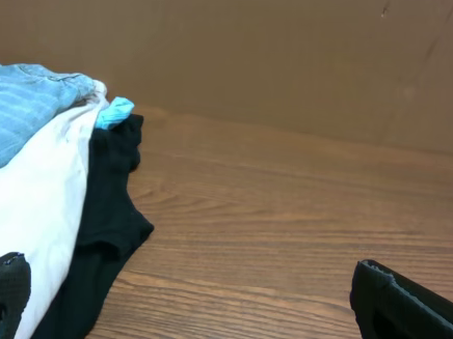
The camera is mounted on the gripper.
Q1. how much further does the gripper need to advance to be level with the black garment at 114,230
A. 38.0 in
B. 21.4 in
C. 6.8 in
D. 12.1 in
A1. C.

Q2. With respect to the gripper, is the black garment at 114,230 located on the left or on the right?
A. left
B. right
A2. A.

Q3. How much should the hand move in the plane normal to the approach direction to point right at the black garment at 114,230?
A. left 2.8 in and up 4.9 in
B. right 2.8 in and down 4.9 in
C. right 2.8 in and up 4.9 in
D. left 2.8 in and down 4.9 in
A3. D.

